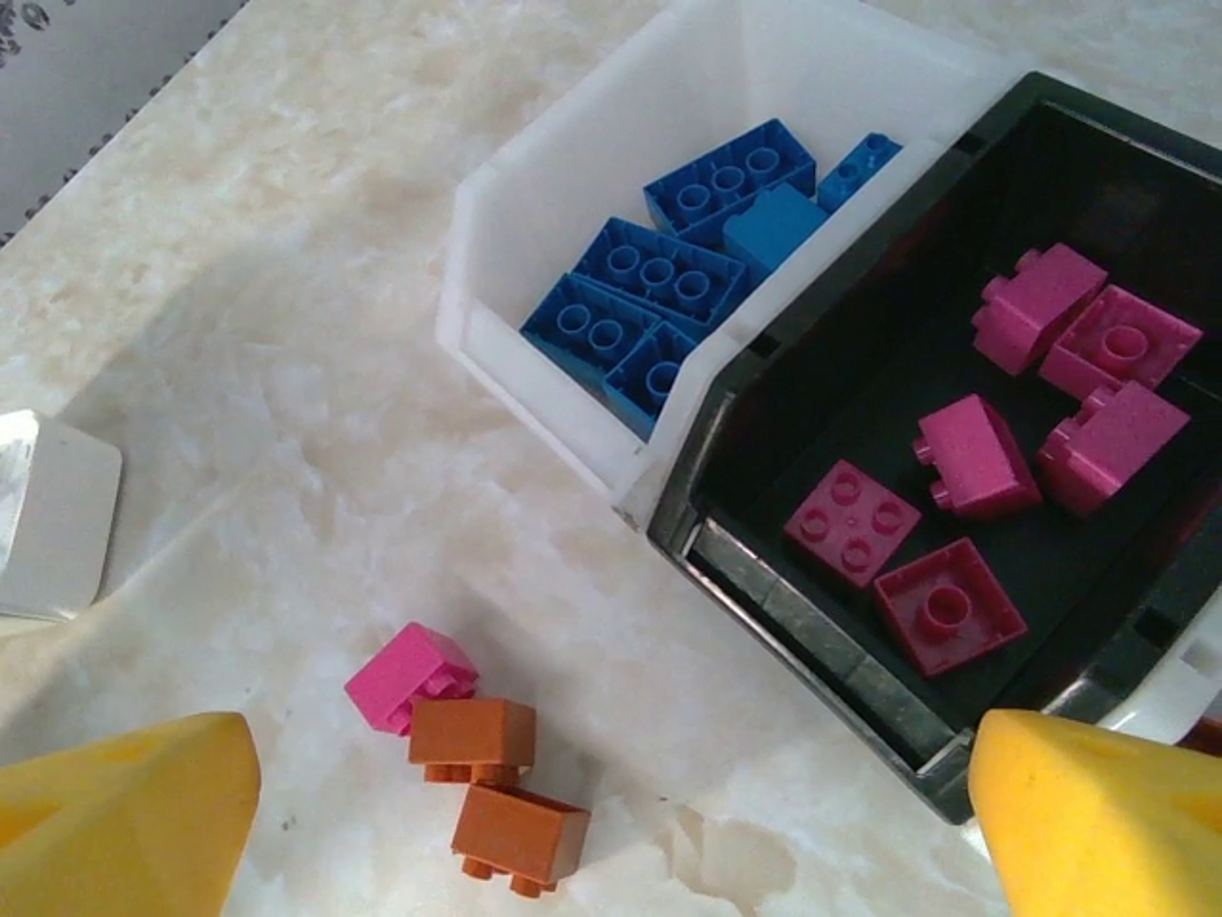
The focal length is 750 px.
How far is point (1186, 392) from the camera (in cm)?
25.1
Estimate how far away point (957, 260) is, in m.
0.257
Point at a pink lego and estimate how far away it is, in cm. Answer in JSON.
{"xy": [409, 677], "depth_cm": 24.4}
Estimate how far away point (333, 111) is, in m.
0.421
